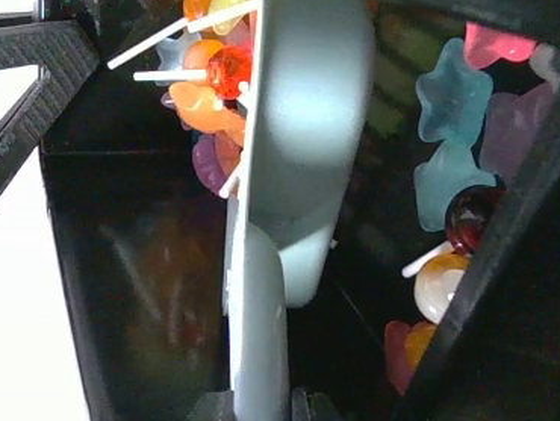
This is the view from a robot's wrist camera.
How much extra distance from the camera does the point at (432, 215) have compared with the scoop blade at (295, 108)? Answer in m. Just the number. 0.030
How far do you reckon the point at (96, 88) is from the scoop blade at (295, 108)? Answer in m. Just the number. 0.113
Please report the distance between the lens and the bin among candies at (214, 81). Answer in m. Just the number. 0.169
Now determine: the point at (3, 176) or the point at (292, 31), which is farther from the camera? point at (3, 176)
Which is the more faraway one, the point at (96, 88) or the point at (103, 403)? point at (96, 88)
